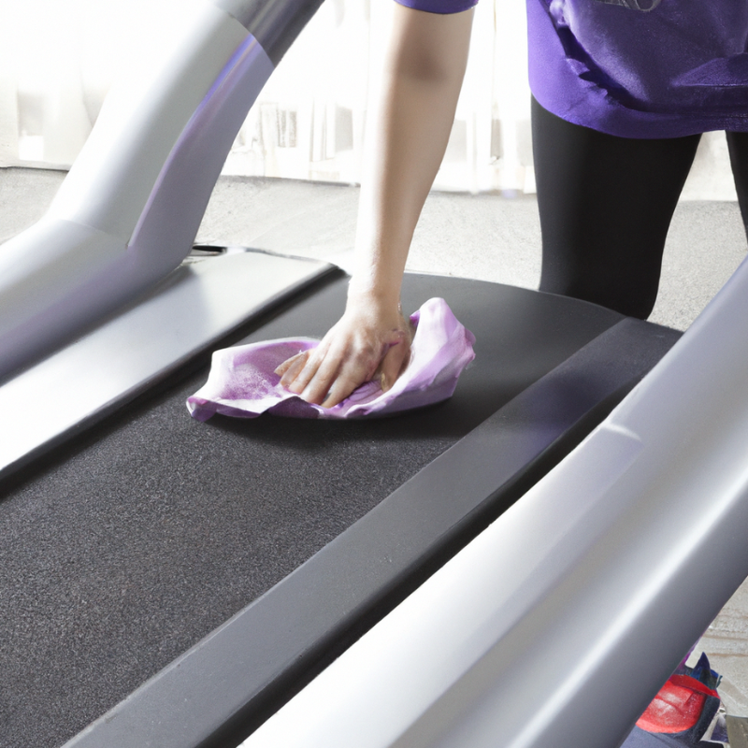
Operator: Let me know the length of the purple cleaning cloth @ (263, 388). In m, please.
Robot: 0.3 m
